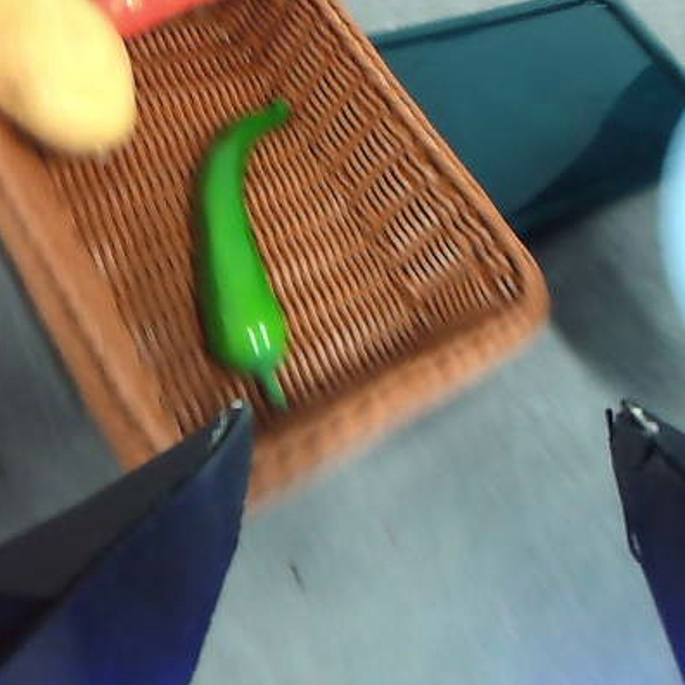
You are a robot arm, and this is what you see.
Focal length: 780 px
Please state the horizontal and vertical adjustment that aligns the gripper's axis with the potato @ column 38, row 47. Left: 16.1 centimeters / up: 4.5 centimeters
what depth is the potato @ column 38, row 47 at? 32.1 centimeters
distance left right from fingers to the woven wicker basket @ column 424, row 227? Left: 0.5 centimeters
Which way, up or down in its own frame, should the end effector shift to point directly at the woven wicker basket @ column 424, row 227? Down
